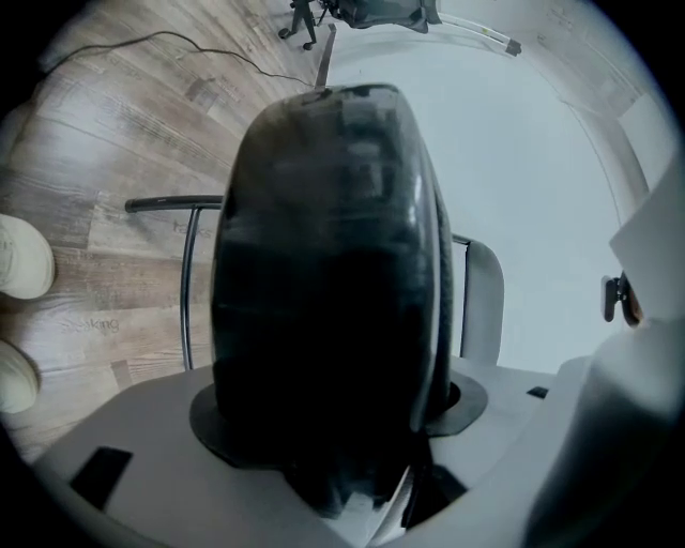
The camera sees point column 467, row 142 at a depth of 488mm.
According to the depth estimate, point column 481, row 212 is 487mm from the camera.
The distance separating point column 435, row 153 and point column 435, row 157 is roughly 23mm.
